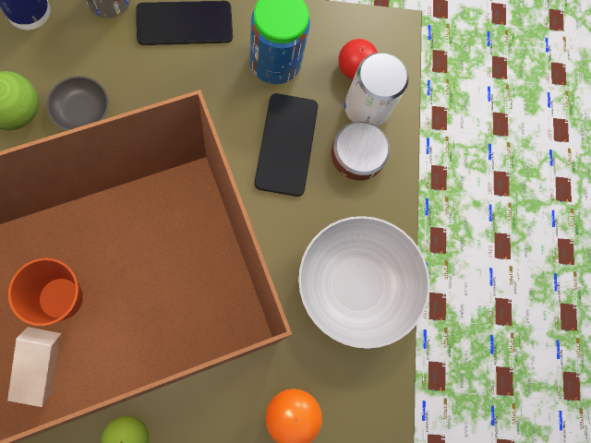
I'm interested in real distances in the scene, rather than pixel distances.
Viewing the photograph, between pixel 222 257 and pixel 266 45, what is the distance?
307 millimetres

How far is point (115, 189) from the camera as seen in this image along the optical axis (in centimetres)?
89.3

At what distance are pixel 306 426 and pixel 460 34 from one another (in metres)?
1.405

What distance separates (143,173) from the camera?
2.899 ft

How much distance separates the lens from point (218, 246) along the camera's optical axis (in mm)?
888

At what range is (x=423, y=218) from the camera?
5.493 feet

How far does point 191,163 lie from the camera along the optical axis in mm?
913

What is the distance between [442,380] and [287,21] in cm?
107.8

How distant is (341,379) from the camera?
0.863 metres

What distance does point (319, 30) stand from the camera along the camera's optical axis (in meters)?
0.990

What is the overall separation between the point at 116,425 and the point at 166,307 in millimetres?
170

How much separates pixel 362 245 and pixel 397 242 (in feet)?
0.168

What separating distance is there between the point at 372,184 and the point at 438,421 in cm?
86.6

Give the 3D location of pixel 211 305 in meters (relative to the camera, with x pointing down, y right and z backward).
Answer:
(0.119, -0.119, -0.867)

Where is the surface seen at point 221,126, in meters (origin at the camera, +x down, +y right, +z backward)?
(-0.145, -0.114, -0.935)

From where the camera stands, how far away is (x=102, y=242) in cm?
87.2

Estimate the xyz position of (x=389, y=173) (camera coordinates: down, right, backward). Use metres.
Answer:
(-0.075, 0.144, -0.944)

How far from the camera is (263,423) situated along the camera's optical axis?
0.839 m
